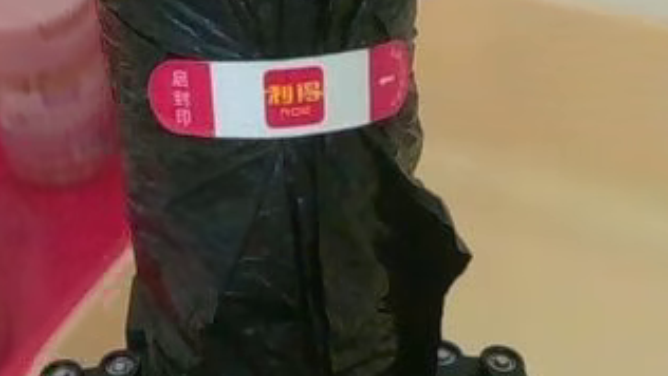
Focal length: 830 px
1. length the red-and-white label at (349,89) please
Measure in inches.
I'd put the red-and-white label at (349,89) at 1.3 inches.
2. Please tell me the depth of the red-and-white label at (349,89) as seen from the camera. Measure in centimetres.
About 10.0 centimetres.
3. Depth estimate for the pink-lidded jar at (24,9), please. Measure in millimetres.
Looks like 292 millimetres.
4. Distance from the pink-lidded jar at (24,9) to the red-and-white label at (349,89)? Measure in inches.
My estimate is 8.4 inches.
